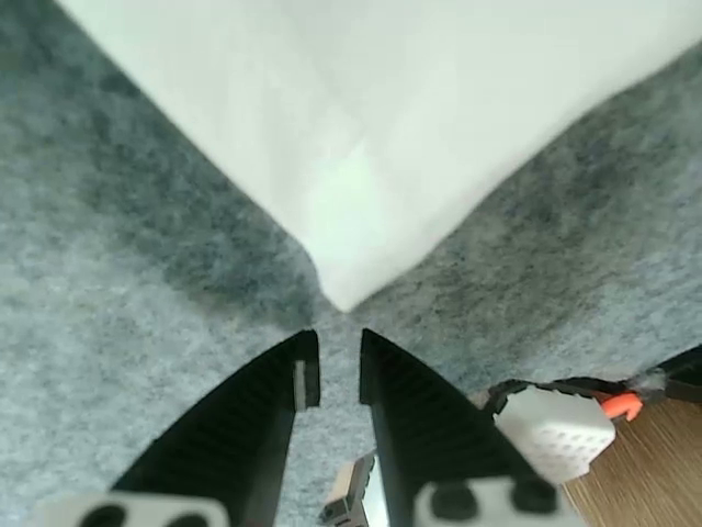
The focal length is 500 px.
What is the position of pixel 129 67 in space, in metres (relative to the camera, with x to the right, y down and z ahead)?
(-0.028, -0.026, 0.067)

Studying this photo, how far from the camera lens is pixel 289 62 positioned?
0.238 feet

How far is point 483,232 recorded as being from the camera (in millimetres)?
116

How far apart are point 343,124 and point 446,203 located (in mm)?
32

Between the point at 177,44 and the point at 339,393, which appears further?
the point at 339,393

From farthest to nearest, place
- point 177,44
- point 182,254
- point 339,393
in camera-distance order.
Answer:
point 339,393, point 182,254, point 177,44

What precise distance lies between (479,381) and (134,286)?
0.118 meters

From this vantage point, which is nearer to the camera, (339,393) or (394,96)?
(394,96)

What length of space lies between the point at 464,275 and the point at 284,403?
0.180 ft

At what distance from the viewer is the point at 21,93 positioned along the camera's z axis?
66mm

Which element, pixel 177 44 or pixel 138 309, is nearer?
pixel 177 44

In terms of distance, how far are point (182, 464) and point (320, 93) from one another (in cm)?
6.3

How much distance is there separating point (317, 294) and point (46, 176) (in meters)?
0.060

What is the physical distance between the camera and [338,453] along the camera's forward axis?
6.62 inches

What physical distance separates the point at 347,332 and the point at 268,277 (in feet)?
0.104

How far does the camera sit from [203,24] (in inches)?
2.59

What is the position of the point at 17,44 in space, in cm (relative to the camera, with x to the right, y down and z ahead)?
(-4.0, -2.7, 6.2)

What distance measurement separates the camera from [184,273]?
9.9cm

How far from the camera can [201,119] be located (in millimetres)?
76

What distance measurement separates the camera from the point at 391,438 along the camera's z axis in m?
0.088

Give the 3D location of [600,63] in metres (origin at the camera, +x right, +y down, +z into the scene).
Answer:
(0.044, -0.034, 0.086)

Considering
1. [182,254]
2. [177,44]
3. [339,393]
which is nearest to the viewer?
[177,44]

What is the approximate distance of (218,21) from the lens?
6.6 cm
